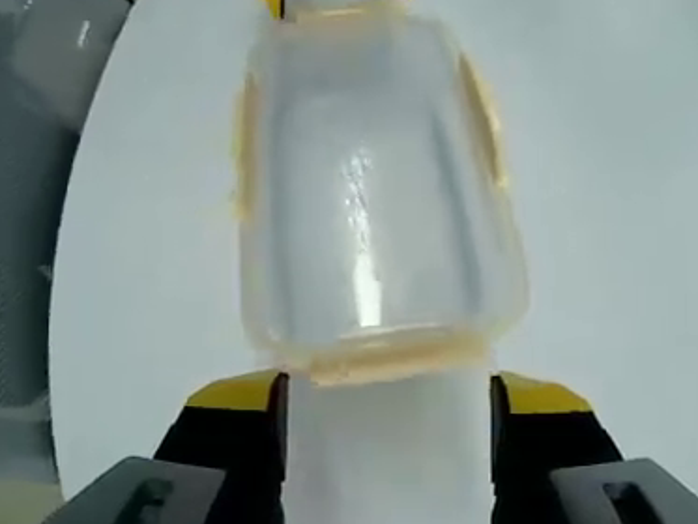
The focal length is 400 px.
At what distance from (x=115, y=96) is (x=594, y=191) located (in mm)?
376

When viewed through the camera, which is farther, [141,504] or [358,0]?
[358,0]

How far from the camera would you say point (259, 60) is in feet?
0.866

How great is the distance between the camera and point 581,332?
0.200m

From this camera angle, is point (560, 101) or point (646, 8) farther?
point (646, 8)

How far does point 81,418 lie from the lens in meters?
0.199

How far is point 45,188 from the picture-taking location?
0.269 meters

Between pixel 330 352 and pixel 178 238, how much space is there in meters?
0.116

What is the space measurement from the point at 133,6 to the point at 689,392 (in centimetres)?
59.3

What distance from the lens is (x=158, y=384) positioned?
0.205 meters

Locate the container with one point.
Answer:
(367, 197)

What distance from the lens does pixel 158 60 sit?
0.277 meters

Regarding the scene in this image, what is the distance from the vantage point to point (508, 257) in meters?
0.214

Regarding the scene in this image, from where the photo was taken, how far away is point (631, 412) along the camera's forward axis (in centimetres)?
18.3

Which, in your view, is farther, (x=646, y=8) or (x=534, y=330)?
(x=646, y=8)

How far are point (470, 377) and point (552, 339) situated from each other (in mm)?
53

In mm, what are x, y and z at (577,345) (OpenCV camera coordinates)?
(129, 52, 199)

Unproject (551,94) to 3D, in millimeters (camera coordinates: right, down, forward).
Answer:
(150, -121, 248)
